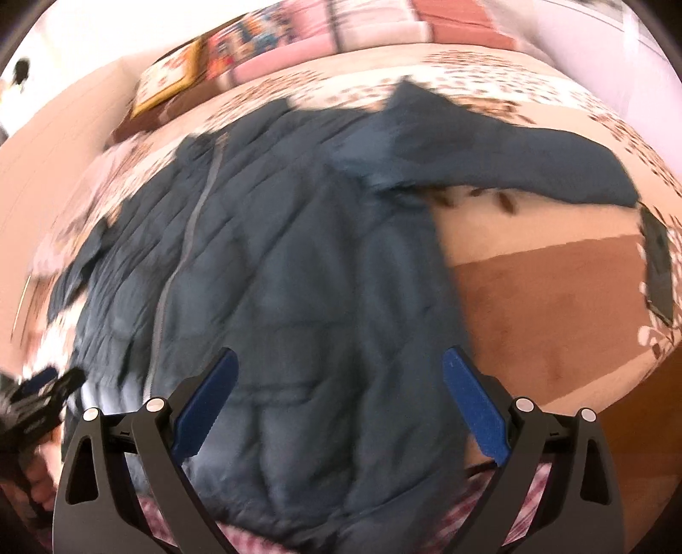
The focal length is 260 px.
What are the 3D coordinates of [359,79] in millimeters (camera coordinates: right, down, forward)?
(46, -449, 467)

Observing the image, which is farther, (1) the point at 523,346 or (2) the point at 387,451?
(1) the point at 523,346

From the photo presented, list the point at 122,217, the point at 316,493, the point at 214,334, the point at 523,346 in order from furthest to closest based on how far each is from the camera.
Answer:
the point at 122,217 → the point at 214,334 → the point at 523,346 → the point at 316,493

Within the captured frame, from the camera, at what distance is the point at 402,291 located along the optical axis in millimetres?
172

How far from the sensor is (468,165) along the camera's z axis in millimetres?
219

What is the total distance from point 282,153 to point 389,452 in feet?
1.116

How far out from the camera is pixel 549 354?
147 millimetres

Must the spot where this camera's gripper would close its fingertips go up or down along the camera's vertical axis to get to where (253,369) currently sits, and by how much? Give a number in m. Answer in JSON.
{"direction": "down", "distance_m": 0.027}

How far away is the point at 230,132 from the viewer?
39.0cm

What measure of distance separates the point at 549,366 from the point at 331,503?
7.20 inches

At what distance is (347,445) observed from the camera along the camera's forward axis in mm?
141

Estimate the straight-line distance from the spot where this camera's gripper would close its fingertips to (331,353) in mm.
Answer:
43

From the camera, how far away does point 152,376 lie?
0.183 meters

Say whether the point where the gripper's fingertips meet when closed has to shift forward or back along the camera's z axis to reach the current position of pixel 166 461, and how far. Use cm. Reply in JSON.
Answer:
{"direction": "back", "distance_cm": 8.8}

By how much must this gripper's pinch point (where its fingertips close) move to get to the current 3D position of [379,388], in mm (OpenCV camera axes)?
(24, 30, 20)

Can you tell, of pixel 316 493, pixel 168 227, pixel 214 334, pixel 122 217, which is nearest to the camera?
pixel 316 493

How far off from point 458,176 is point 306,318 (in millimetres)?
185

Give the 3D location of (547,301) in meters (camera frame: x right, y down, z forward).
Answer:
(0.170, 0.019, 0.164)

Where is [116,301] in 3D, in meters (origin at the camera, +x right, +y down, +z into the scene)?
(-0.271, 0.027, 0.236)

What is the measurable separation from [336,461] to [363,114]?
0.393m

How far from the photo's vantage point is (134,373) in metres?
0.188

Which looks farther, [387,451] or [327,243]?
[327,243]

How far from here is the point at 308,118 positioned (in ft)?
1.122

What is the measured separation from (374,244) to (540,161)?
234 millimetres

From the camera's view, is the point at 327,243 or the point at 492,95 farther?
the point at 492,95

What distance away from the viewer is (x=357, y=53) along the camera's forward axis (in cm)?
63.8

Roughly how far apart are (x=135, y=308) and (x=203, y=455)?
0.566 feet
